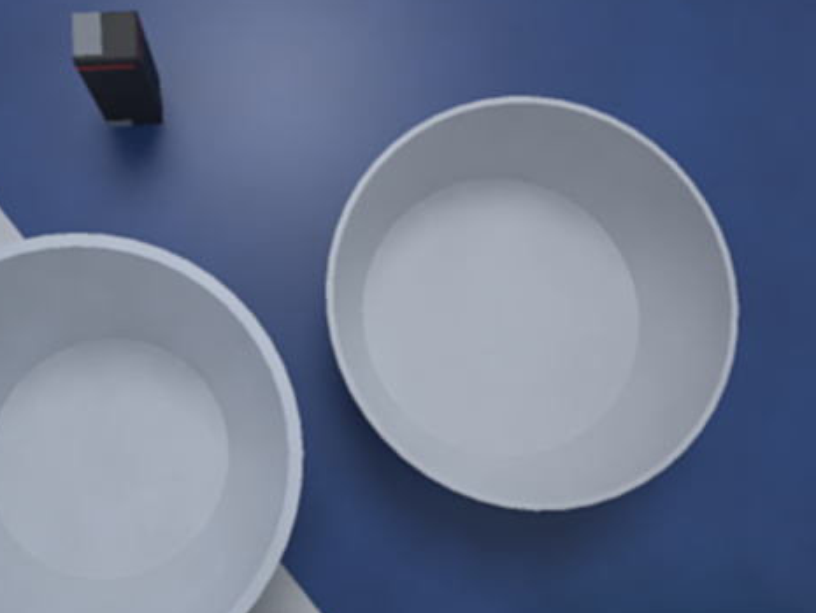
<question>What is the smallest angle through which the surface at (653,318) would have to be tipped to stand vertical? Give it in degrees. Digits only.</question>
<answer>28</answer>
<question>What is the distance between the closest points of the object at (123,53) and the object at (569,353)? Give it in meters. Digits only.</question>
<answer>0.074</answer>
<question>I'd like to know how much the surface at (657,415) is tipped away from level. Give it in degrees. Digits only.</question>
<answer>70</answer>
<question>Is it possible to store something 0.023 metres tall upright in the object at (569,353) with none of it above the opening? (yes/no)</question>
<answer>yes</answer>
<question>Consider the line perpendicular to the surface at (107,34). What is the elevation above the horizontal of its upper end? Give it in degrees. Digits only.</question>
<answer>90</answer>
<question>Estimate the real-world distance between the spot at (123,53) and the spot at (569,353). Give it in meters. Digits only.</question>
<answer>0.175</answer>
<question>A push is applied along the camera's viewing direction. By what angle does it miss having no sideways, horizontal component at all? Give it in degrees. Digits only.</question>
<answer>13</answer>
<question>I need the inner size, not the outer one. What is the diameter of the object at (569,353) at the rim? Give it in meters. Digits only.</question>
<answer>0.123</answer>
